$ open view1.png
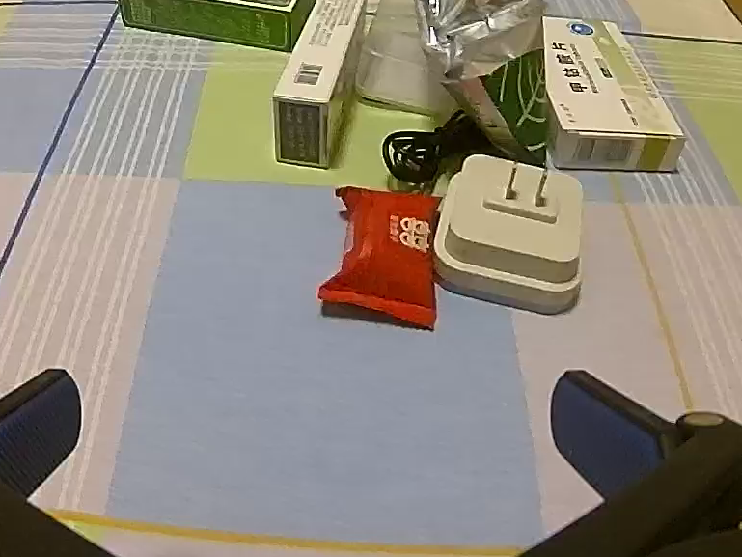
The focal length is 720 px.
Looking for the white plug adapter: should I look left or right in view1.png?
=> Right
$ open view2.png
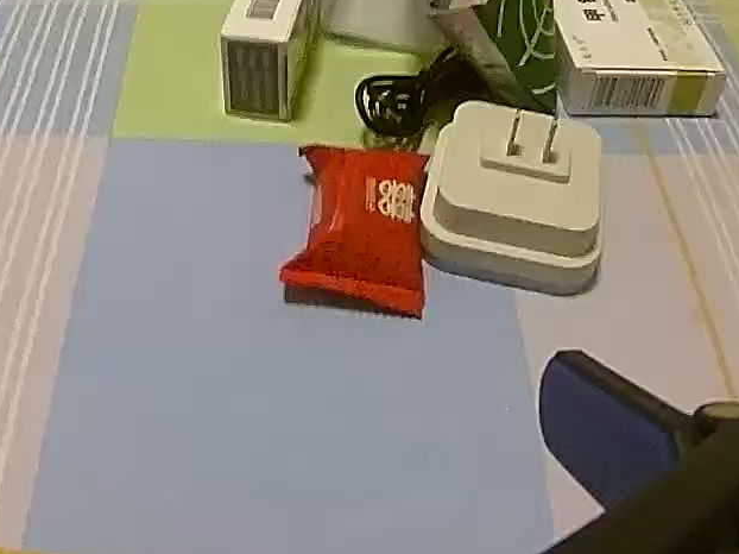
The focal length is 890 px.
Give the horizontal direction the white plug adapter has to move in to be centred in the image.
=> Left
